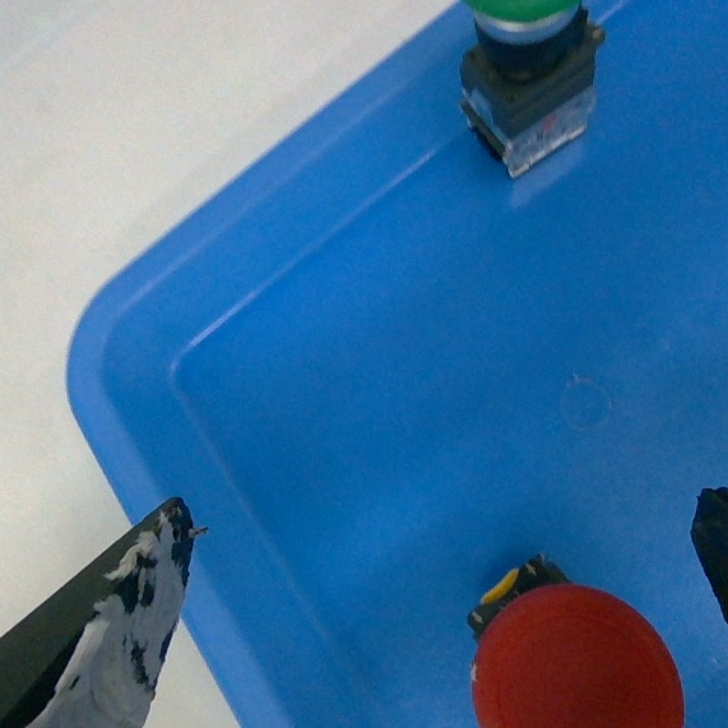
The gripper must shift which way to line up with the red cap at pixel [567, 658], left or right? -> Right.
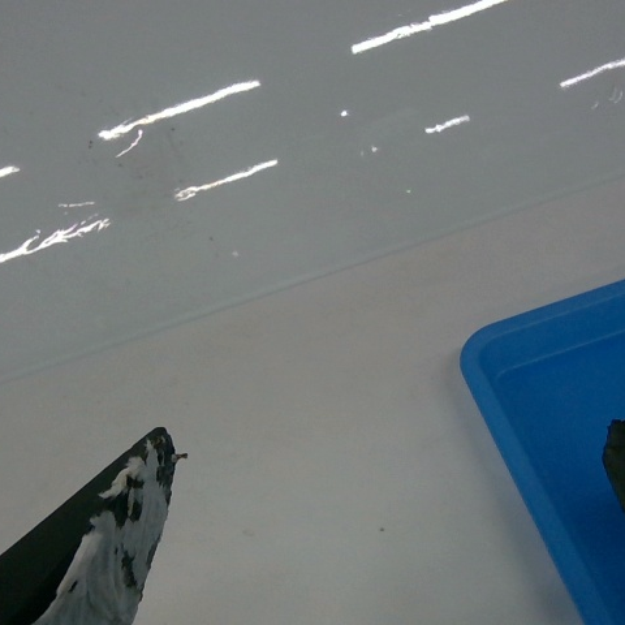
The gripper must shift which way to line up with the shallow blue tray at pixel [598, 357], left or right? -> Right.
